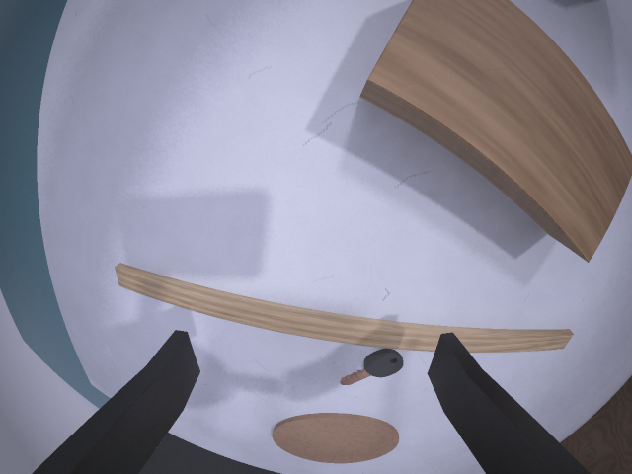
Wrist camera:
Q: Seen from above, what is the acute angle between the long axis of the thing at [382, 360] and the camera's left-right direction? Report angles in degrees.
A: 41
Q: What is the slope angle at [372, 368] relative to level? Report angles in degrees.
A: 1
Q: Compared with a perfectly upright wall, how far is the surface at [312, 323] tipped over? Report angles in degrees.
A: 90
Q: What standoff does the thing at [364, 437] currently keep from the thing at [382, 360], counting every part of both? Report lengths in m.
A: 0.039
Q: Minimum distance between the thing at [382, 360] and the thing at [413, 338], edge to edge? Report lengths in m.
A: 0.005
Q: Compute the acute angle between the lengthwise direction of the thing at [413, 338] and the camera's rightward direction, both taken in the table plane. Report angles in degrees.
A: 8
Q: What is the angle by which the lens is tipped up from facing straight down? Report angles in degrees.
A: 23
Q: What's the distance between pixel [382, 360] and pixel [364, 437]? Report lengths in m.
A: 0.097
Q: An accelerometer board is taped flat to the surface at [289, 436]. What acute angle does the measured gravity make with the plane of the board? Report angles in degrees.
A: 90
